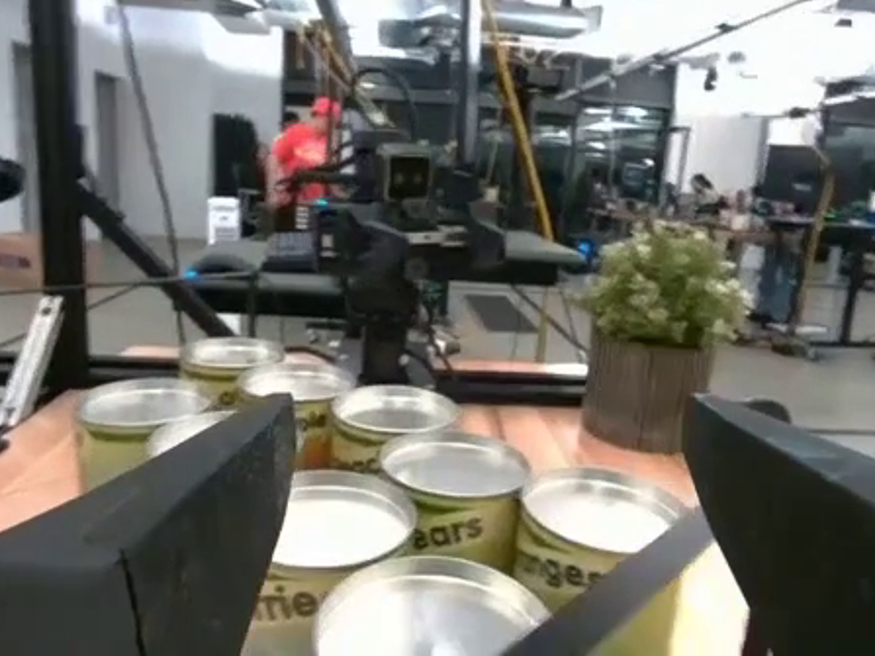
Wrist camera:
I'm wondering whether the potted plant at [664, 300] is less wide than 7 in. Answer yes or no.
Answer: yes
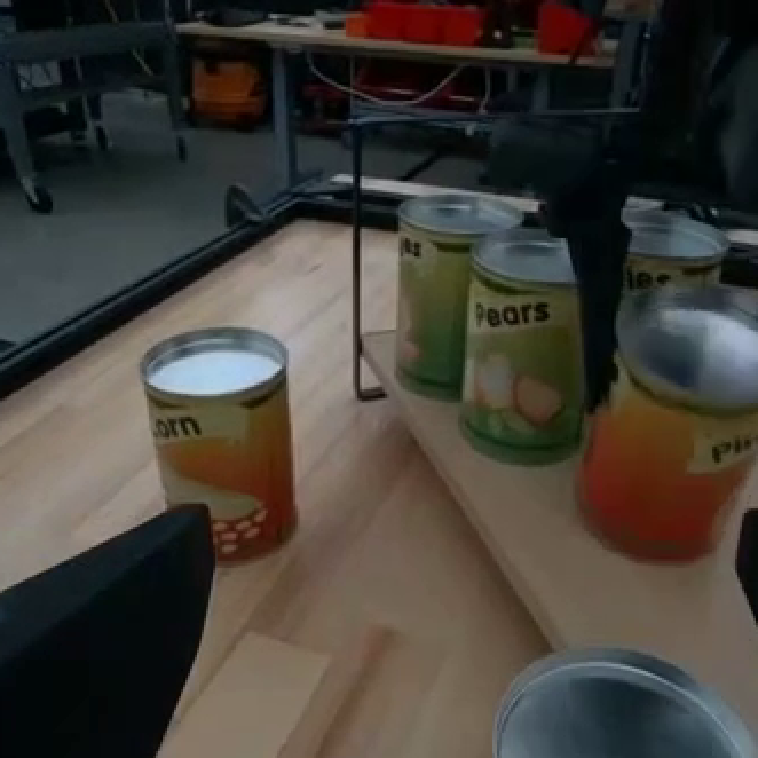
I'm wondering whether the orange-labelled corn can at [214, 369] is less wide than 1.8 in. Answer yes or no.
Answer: no
